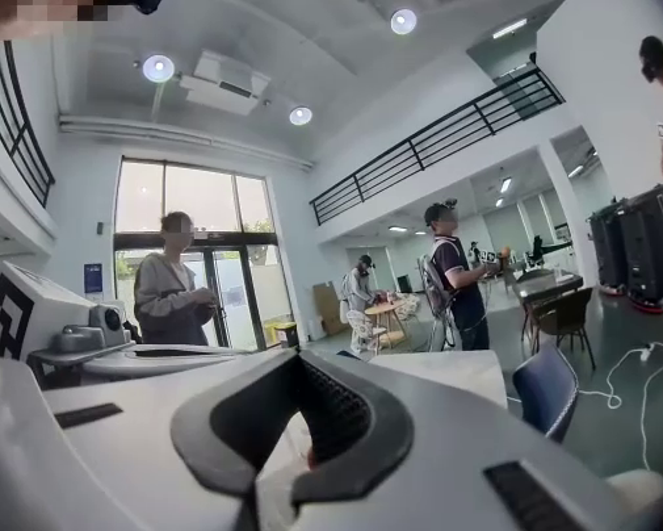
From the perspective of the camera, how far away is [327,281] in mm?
5339

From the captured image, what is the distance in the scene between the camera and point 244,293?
3927 millimetres

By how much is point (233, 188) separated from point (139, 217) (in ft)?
7.286

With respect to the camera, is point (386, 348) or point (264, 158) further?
point (264, 158)

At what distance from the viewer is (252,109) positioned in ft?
12.642

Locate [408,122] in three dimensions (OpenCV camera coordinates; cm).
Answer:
(173.7, -298.9, 359.4)

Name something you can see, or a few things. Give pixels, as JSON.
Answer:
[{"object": "shrimp", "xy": [307, 458]}]

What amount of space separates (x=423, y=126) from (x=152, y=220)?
18.513 feet

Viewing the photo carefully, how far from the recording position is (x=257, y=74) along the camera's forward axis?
2635 millimetres

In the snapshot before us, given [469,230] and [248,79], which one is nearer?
[248,79]

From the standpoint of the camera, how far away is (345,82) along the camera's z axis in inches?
151.94

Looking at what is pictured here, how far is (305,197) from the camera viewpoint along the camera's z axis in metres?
5.546

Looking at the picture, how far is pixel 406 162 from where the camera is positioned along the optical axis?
12.583 ft

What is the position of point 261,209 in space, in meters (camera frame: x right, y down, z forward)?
(-1.753, -1.426, 4.712)

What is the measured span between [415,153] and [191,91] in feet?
14.889

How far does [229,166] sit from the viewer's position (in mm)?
4010

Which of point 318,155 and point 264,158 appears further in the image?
point 318,155

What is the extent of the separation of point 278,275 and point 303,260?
74.4 cm
